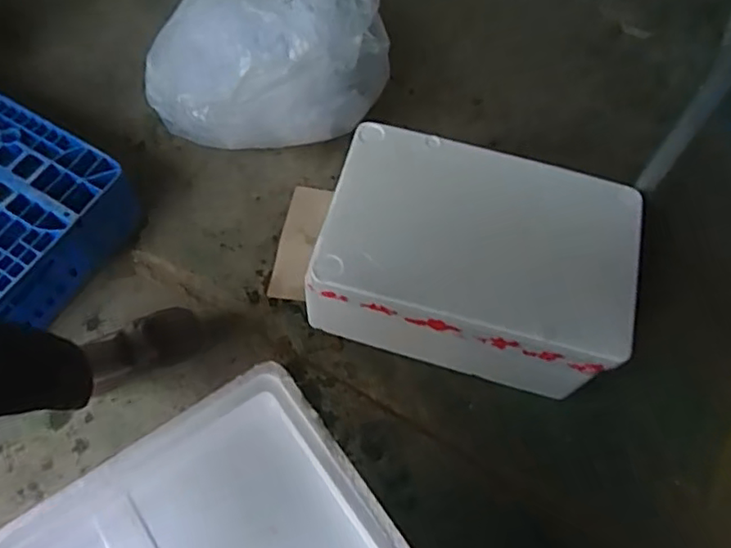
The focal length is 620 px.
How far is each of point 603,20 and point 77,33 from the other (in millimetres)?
1159

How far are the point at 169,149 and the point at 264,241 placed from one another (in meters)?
0.28

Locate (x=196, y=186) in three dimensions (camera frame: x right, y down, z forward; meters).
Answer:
(-0.327, -0.168, 1.200)

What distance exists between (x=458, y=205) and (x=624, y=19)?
0.68m

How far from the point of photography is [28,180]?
3.424 ft

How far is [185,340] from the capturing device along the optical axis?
961 millimetres

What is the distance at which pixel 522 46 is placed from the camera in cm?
131.0

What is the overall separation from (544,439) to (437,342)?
229mm

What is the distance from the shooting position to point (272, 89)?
3.141ft

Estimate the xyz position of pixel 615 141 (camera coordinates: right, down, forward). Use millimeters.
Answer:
(467, -246, 1160)

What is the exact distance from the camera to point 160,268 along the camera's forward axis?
1.14 metres

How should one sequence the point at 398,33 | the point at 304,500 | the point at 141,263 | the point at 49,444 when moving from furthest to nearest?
the point at 398,33
the point at 141,263
the point at 49,444
the point at 304,500

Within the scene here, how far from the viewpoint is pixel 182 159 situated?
3.971 ft

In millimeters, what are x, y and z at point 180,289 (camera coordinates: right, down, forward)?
(-331, 29, 1115)

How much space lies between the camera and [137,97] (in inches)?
51.80

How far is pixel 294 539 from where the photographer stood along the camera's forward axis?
62.8 cm

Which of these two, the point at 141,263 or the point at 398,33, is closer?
the point at 141,263

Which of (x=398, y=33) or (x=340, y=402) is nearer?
(x=340, y=402)

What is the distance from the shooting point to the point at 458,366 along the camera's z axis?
1032 mm

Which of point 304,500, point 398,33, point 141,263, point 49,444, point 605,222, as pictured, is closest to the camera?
point 304,500

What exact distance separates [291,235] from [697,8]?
92.2 centimetres

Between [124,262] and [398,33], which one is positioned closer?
[124,262]

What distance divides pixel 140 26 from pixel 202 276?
66.4 centimetres
